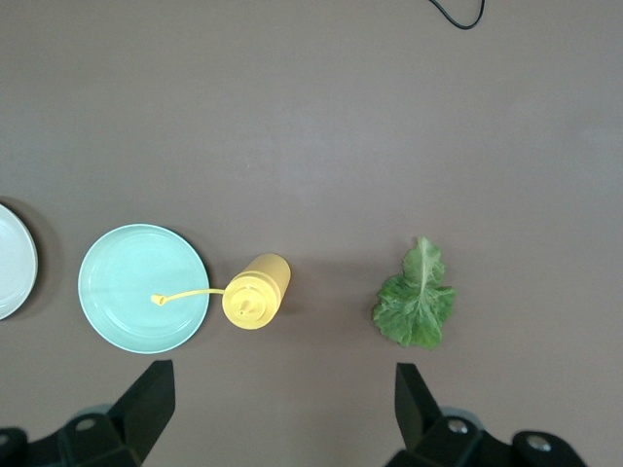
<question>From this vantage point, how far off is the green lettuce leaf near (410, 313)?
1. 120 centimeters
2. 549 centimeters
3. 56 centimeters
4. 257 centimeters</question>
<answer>3.</answer>
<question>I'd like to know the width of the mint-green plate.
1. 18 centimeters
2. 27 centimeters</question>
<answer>1.</answer>
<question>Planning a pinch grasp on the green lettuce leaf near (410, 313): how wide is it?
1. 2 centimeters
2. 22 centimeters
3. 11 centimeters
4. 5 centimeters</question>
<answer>3.</answer>
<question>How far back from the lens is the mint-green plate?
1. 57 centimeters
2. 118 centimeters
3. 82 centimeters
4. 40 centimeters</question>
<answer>1.</answer>
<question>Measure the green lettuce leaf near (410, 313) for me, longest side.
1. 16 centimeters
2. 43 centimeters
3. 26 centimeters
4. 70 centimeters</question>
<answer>1.</answer>
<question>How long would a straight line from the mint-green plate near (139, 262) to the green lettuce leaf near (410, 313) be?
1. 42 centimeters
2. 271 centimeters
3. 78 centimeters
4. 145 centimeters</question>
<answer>1.</answer>
